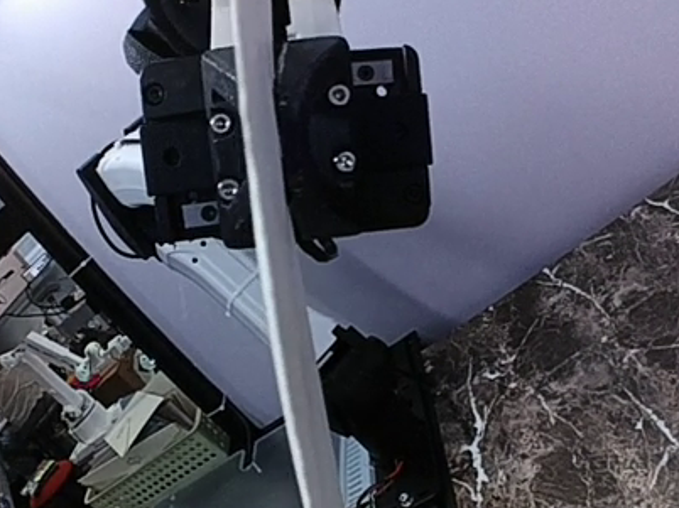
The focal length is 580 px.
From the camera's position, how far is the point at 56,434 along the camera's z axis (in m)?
3.013

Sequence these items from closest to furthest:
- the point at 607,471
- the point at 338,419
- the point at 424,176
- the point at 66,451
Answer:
the point at 424,176 < the point at 607,471 < the point at 338,419 < the point at 66,451

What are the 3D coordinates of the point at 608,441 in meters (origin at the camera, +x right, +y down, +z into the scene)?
(0.221, 0.149, 0.419)

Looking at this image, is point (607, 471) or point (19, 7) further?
point (19, 7)

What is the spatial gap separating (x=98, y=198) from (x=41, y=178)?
24.9cm

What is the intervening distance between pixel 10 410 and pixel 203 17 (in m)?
3.465

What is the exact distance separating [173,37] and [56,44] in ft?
1.655

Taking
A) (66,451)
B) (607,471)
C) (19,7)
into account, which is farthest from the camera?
(66,451)

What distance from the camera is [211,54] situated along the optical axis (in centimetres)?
17.4

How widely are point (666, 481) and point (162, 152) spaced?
0.390 m

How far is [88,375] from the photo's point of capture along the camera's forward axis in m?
1.202

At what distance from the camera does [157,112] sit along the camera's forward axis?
7.51 inches

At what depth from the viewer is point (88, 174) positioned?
1.649 feet

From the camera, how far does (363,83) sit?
20.5cm

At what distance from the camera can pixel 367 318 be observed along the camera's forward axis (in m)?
0.765

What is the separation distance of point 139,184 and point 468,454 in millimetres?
390

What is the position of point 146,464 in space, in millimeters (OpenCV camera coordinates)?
(-300, 320, 815)

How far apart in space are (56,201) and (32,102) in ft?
0.448

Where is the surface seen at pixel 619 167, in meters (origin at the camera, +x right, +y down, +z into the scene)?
(0.365, -0.119, 0.696)

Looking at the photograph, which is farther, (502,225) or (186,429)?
(186,429)

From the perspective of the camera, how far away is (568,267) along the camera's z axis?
65.9 centimetres

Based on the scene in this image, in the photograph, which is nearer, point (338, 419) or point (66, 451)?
point (338, 419)

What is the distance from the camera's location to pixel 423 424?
58.5 cm
